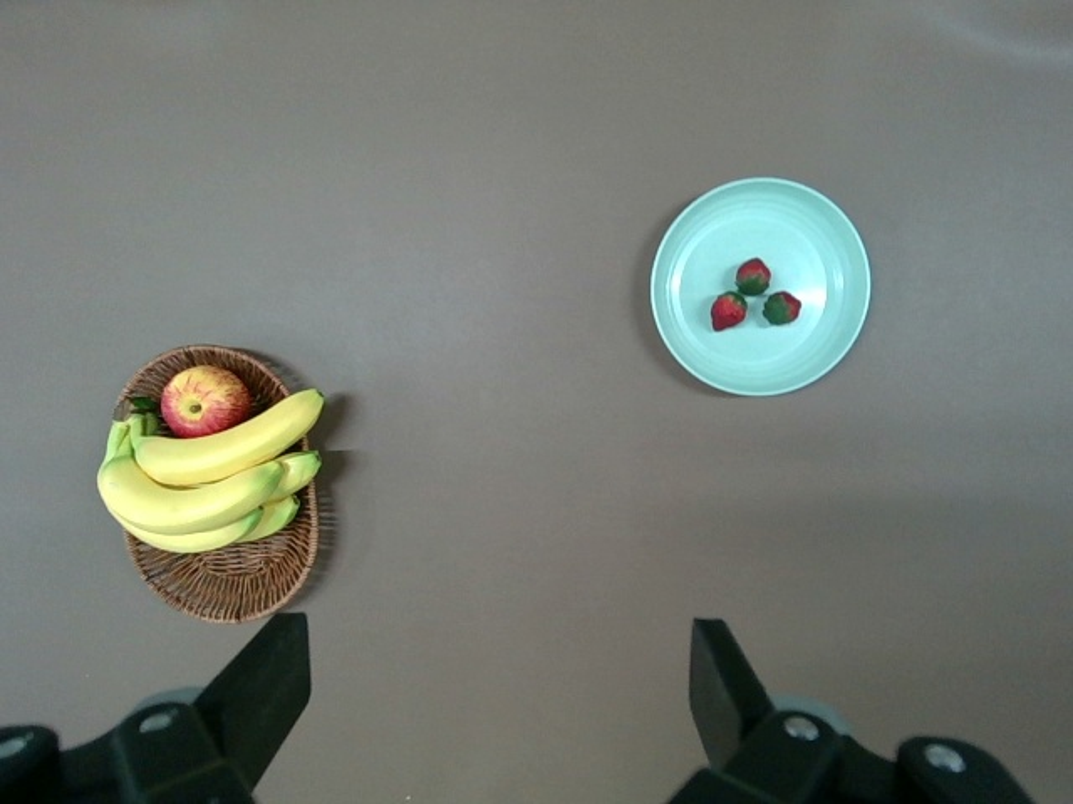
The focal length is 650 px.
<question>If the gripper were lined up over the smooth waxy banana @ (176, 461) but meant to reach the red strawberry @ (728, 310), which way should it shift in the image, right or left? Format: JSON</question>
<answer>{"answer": "right"}</answer>
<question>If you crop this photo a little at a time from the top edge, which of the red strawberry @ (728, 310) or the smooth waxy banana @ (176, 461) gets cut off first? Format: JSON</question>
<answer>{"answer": "the red strawberry"}</answer>
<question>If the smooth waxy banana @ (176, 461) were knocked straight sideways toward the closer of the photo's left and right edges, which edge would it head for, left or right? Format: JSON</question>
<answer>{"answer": "left"}</answer>
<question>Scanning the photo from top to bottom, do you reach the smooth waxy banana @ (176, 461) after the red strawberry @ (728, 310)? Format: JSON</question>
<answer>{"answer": "yes"}</answer>
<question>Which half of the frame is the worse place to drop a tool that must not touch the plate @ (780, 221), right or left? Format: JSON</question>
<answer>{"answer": "right"}</answer>
